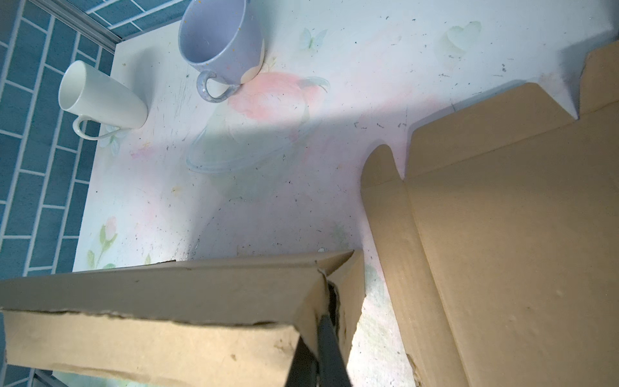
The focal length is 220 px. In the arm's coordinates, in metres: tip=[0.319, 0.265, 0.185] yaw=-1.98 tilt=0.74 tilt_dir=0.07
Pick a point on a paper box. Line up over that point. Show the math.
Paper box: at (495, 227)
Spot straight below the gripper: (371, 274)
Offset right in the image ~ 0.122 m
Offset up in the image ~ 0.046 m
Image right, in the arm's axes = (cos(yaw), sin(yaw)) = (cos(-1.98), sin(-1.98)) = (-0.398, -0.917)
Image up, in the arm's axes = (-sin(yaw), cos(yaw)) = (0.917, -0.398)
Move = offset right * image right + offset up * image up = 0.122 * (-0.398, -0.917) + 0.046 * (0.917, -0.398) = (-0.006, -0.130) m
Goal = tip + move = (0.319, 0.265) + (-0.006, -0.130) = (0.313, 0.135) m
Distance to move = sqrt((-0.006)**2 + (-0.130)**2) = 0.130 m
Lined up before moving (within 0.02 m)? 0.130 >= 0.02, so no
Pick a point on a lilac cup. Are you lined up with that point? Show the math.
Lilac cup: at (220, 34)
Spot straight below the gripper: (371, 274)
Offset right in the image ~ -0.215 m
Offset up in the image ~ 0.345 m
Image right, in the arm's axes = (cos(yaw), sin(yaw)) = (cos(-1.98), sin(-1.98)) = (-0.398, -0.917)
Image up, in the arm's axes = (-sin(yaw), cos(yaw)) = (0.917, -0.398)
Move = offset right * image right + offset up * image up = -0.215 * (-0.398, -0.917) + 0.345 * (0.917, -0.398) = (0.402, 0.060) m
Goal = tip + move = (0.319, 0.265) + (0.402, 0.060) = (0.721, 0.325) m
Distance to move = sqrt(0.402**2 + 0.060**2) = 0.406 m
Lined up (within 0.02 m)? 0.406 >= 0.02, so no
